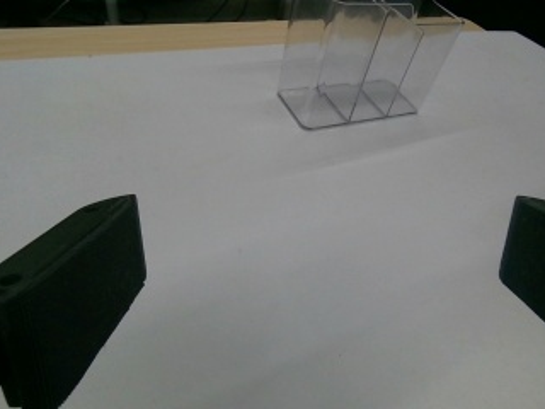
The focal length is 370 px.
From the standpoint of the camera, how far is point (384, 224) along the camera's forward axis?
247mm

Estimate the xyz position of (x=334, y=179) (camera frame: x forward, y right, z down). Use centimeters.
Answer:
(26.8, 4.6, -1.8)

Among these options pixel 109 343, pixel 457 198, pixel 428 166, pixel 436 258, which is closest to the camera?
pixel 109 343

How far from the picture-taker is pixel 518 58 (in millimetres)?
479

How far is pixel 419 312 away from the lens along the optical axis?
0.676 feet

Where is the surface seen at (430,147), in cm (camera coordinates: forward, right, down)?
(31.2, 13.7, -5.0)

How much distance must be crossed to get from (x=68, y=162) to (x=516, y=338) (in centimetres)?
29.4

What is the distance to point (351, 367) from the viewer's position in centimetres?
18.1

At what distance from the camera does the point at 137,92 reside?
303mm

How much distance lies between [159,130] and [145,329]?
0.152 meters

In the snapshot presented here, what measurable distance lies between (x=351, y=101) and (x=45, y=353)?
28.0 centimetres

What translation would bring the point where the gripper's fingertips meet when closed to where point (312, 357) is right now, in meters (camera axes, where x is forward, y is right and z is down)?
(0.071, 0.002, 0.069)

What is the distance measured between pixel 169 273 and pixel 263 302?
5.3cm

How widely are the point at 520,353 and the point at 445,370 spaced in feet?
0.164

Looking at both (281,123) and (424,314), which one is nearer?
(424,314)

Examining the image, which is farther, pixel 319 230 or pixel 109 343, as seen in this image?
pixel 319 230

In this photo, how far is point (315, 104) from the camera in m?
0.287

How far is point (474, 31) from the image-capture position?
521 mm

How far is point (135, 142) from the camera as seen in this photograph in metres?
0.265

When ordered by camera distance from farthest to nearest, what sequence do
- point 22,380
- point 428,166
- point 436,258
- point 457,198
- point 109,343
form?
point 428,166 > point 457,198 > point 436,258 > point 109,343 > point 22,380

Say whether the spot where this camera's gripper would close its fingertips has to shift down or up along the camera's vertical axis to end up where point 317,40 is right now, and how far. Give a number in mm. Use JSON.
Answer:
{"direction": "up", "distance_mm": 123}

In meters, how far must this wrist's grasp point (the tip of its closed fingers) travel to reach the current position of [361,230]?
0.136

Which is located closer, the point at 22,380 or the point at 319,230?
the point at 22,380

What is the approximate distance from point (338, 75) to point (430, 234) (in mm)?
134

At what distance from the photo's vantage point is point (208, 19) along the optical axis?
5.952 ft

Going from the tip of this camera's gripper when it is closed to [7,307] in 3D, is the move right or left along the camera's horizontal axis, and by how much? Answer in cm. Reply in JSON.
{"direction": "left", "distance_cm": 5.6}

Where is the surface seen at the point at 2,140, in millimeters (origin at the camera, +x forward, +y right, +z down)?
(250, -175, -42)
